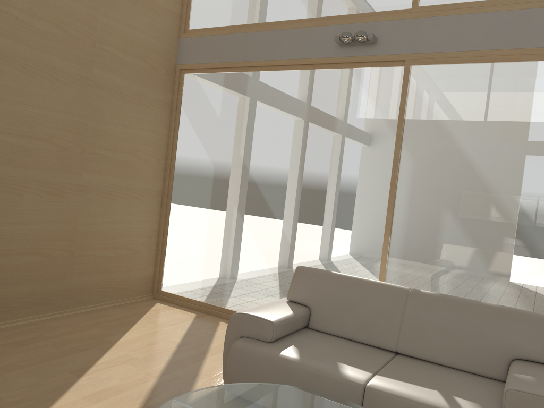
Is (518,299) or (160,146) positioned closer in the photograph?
(518,299)

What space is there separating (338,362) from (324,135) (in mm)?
2288

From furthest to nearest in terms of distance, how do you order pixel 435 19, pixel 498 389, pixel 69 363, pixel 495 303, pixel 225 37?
1. pixel 225 37
2. pixel 435 19
3. pixel 495 303
4. pixel 69 363
5. pixel 498 389

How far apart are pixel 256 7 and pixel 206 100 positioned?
1.10 m

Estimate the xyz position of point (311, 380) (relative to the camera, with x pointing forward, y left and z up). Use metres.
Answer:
(2.71, -0.22, -1.01)

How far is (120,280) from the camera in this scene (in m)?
5.04

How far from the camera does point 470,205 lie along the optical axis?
3.78 metres

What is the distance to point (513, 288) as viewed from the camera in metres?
3.61

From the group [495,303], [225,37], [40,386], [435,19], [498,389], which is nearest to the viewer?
[498,389]

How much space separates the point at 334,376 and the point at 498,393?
0.90 m

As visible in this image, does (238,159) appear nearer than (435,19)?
No

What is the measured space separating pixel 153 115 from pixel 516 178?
3624 mm

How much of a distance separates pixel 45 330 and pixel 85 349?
559 millimetres

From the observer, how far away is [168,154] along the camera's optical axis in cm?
541

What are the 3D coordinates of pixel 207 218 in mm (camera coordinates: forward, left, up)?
(5134, 698, -159)

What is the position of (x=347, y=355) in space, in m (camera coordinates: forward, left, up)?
(2.96, -0.48, -0.95)

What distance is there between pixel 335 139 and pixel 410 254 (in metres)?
1.26

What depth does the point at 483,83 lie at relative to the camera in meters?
3.75

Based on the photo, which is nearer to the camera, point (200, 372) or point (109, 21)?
point (200, 372)

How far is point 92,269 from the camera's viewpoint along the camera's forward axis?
4698 mm

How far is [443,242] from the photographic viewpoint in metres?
3.87

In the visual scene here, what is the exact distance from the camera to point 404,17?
13.4 ft

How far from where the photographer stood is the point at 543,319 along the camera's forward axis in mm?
2810
